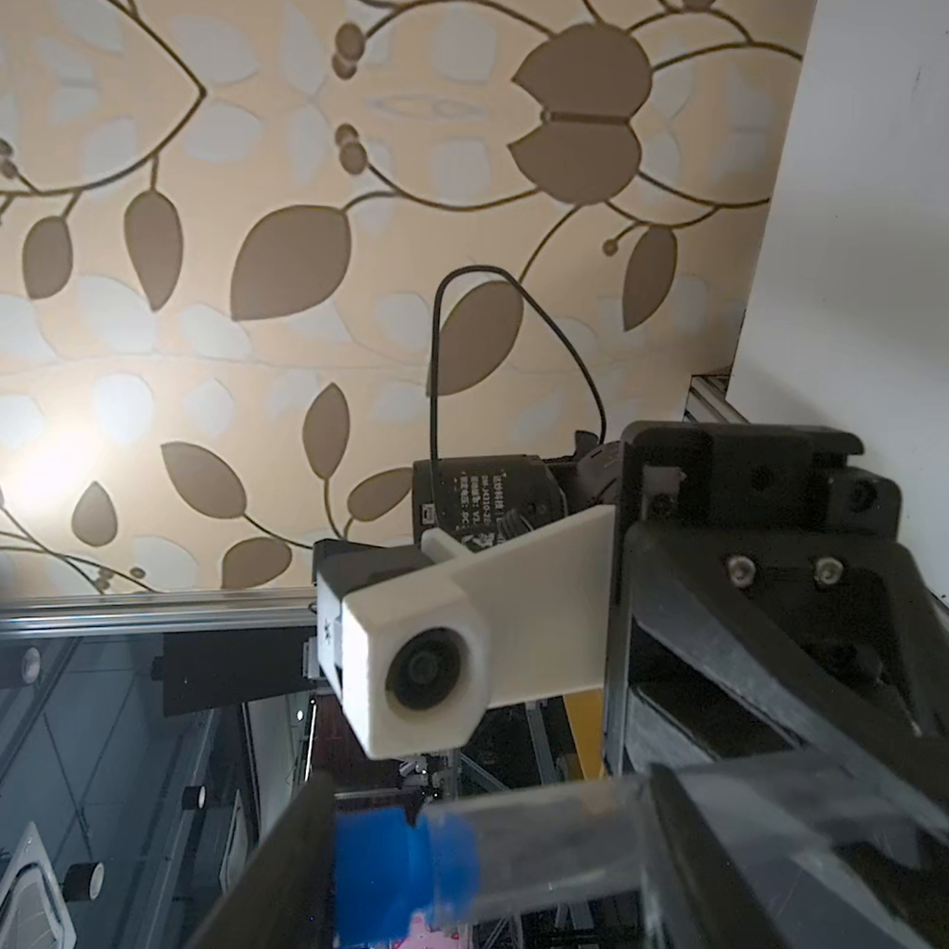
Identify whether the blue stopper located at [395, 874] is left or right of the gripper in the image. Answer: left
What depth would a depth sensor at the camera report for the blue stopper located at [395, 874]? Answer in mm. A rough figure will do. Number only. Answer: 92
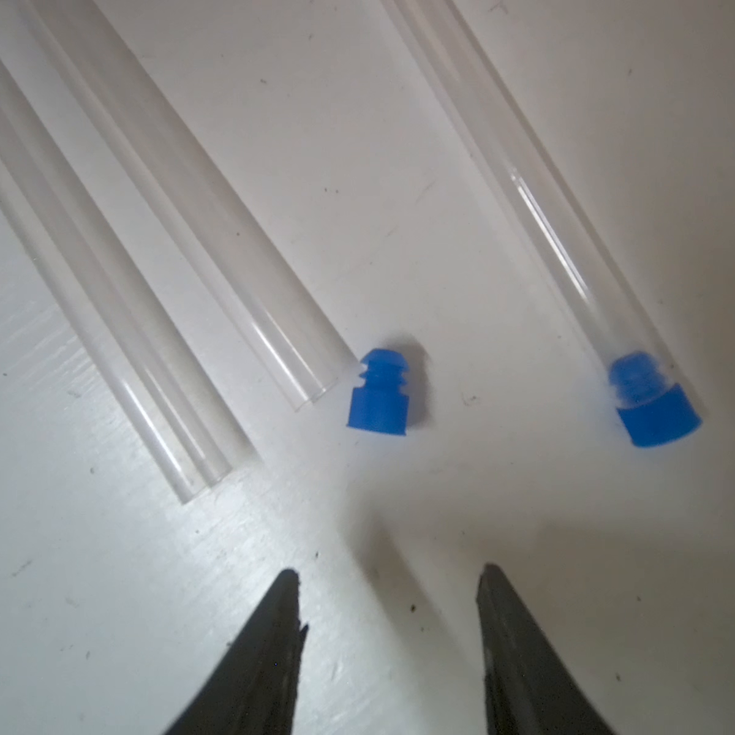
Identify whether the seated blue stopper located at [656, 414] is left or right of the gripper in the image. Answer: right
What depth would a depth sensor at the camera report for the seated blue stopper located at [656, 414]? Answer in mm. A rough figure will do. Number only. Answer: 109
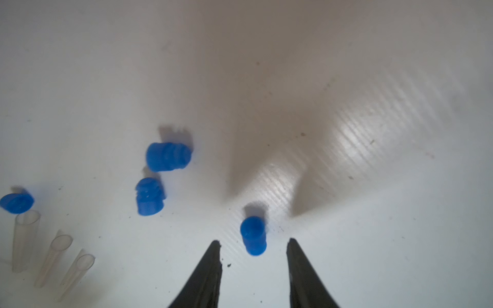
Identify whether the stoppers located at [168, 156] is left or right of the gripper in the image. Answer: left
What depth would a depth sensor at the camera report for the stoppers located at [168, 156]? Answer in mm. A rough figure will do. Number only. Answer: 96
